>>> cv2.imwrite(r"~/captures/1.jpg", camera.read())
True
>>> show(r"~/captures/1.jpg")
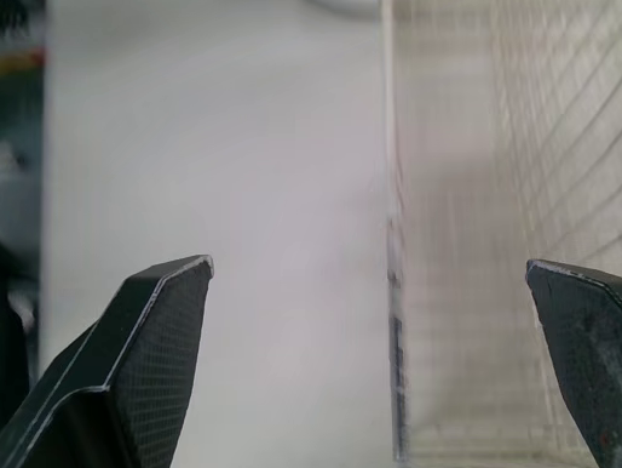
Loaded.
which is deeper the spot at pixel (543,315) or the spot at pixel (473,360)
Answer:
spot at pixel (473,360)
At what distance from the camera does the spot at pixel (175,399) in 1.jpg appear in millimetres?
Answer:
77
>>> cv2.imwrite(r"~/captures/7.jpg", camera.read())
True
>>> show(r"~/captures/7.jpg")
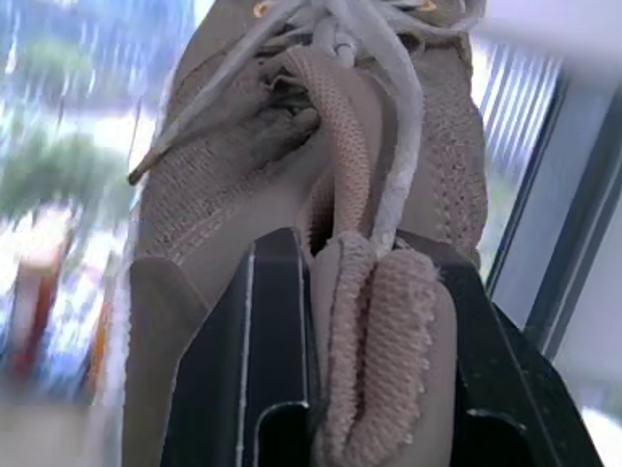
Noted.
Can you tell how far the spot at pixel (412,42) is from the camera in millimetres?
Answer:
135
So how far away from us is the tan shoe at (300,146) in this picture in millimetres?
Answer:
121
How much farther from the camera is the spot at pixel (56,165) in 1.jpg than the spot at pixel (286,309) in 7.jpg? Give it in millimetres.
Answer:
236
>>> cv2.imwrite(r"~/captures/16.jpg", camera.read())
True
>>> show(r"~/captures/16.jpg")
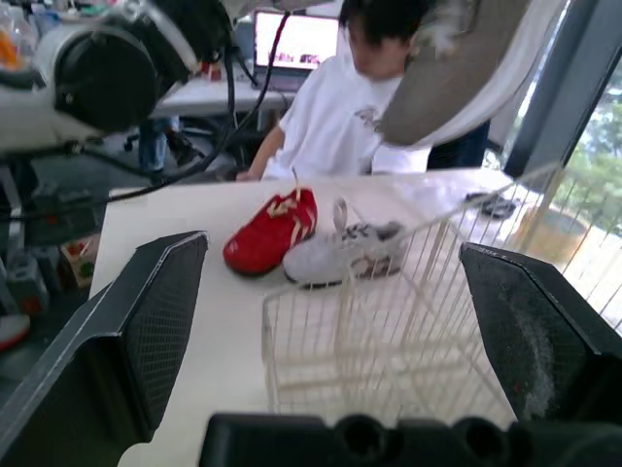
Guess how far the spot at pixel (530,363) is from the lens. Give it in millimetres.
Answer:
71
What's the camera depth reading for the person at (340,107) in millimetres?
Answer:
958
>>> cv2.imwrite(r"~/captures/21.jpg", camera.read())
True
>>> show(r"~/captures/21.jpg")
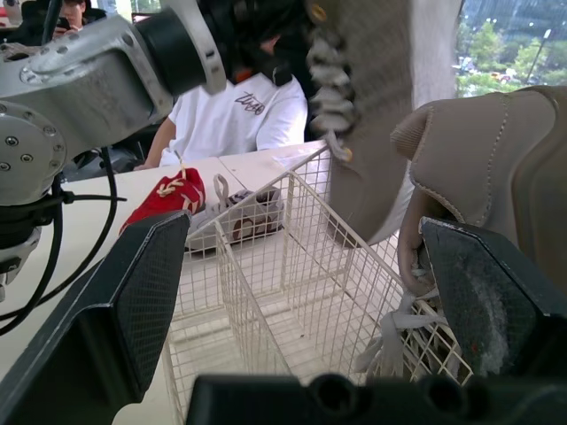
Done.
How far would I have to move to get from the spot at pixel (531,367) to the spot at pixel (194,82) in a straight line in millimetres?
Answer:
202
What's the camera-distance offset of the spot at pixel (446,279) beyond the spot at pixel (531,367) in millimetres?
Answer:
27
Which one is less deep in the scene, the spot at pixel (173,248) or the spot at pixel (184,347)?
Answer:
spot at pixel (173,248)
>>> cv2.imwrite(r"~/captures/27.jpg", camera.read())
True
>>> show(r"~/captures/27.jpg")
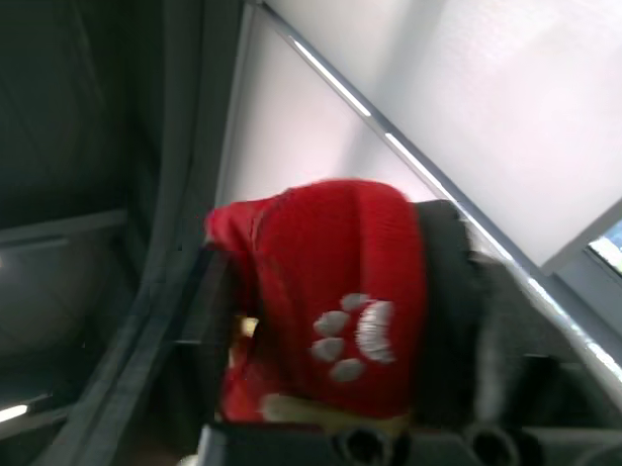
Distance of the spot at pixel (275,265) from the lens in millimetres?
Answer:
80
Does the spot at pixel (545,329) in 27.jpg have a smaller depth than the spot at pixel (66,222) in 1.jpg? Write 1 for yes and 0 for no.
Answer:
1
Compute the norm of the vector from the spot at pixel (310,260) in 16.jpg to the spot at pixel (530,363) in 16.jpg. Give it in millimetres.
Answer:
406
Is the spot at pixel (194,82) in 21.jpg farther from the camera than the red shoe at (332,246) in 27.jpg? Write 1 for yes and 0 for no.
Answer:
1
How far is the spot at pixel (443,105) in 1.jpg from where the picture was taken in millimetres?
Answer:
287
